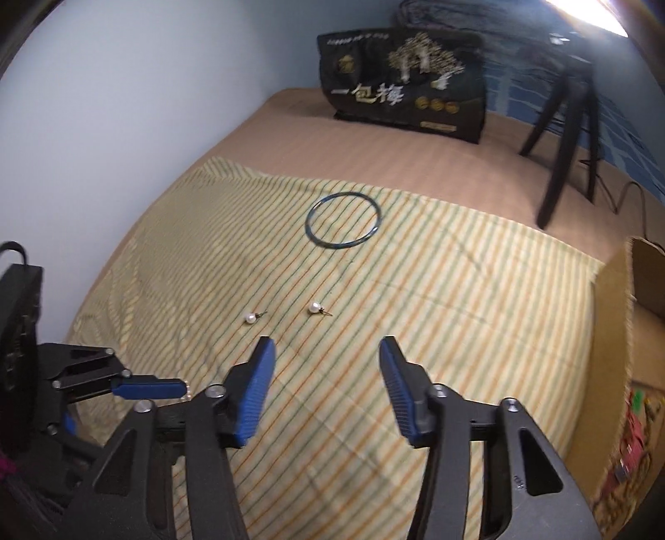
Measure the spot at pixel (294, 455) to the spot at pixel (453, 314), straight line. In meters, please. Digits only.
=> 0.144
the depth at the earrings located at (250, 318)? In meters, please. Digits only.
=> 0.199
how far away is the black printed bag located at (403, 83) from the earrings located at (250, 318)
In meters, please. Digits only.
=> 0.325
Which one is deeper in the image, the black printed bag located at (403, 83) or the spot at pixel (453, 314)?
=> black printed bag located at (403, 83)
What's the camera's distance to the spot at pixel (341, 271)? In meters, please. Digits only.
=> 0.204
